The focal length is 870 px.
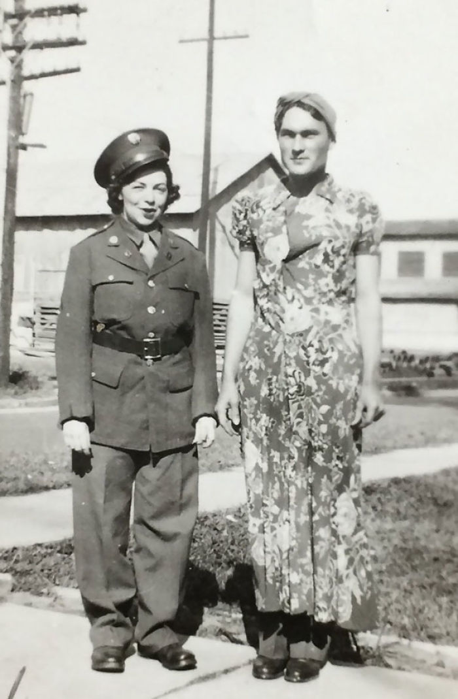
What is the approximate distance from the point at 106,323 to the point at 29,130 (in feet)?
6.78

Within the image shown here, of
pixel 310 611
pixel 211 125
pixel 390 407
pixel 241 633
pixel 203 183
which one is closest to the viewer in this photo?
pixel 310 611

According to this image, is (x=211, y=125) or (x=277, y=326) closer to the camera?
(x=277, y=326)

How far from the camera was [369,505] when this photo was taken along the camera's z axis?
4938 mm

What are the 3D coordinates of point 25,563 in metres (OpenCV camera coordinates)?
(-0.90, 0.94, 3.85)

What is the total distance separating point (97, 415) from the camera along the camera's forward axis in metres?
2.86

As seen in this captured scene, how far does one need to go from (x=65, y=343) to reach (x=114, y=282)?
0.25m

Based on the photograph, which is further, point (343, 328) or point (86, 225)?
point (86, 225)

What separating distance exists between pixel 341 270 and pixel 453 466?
271cm

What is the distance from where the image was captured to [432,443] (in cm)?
630

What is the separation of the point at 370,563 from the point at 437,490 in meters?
2.57

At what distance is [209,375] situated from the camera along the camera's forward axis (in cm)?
296

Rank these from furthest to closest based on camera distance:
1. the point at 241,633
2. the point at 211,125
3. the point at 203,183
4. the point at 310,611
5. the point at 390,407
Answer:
the point at 390,407, the point at 203,183, the point at 211,125, the point at 241,633, the point at 310,611

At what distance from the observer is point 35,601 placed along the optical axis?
348cm

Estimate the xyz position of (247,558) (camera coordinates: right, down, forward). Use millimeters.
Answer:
(84, 944, 3928)

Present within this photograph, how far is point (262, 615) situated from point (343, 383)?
31.3 inches

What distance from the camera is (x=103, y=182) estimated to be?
2.96 m

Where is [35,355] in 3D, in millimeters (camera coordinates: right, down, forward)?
(-1276, 37, 5758)

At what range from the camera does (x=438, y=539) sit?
4.29 m

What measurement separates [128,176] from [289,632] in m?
1.57

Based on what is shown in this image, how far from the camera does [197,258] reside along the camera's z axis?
118 inches

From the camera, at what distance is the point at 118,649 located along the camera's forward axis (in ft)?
9.23

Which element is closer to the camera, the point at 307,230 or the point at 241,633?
the point at 307,230
